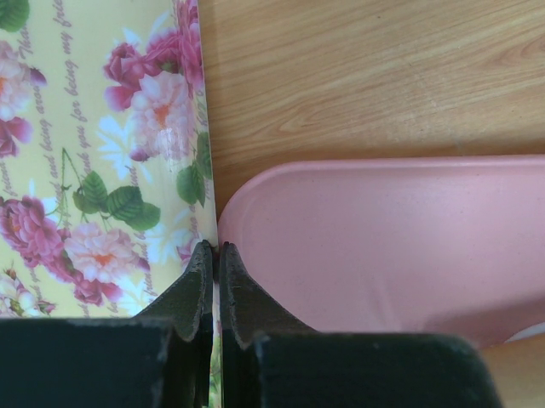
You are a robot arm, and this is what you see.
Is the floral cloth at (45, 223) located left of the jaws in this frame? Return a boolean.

true

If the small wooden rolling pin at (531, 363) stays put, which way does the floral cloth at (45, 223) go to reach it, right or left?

right

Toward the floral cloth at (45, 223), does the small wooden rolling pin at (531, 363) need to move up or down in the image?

up

